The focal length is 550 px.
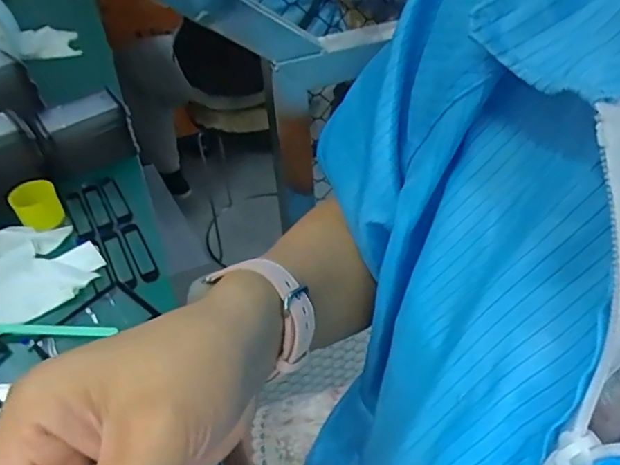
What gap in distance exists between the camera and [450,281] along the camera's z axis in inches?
8.82

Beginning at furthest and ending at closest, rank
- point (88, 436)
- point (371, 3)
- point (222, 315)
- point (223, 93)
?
point (223, 93)
point (371, 3)
point (222, 315)
point (88, 436)

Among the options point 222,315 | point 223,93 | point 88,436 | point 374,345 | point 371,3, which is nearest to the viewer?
point 88,436

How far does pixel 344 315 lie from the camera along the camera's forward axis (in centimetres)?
31.8

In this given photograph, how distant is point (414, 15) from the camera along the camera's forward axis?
10.24 inches

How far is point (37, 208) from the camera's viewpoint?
498 millimetres

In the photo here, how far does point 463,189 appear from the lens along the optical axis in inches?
8.80

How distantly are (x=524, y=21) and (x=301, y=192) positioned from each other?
13.28 inches

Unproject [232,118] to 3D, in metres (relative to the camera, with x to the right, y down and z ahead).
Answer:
(-0.174, -0.256, 1.241)

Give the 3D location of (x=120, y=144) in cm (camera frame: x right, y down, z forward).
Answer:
(-20.1, -9.3, 58.2)

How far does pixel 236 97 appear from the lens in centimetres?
121.7

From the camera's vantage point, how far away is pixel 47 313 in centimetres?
44.2

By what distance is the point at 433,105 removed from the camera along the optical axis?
0.746 ft

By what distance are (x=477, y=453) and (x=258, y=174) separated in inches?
65.58

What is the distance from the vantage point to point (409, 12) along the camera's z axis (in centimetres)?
25.9

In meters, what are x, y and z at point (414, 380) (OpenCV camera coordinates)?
(0.043, 0.061, 0.228)

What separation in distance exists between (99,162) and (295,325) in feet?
1.333

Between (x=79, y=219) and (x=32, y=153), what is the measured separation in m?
0.074

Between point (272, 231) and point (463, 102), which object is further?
point (272, 231)

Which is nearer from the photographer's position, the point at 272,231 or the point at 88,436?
the point at 88,436

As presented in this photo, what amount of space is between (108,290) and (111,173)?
174 mm

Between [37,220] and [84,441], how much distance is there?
1.280 ft

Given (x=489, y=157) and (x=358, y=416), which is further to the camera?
(x=358, y=416)
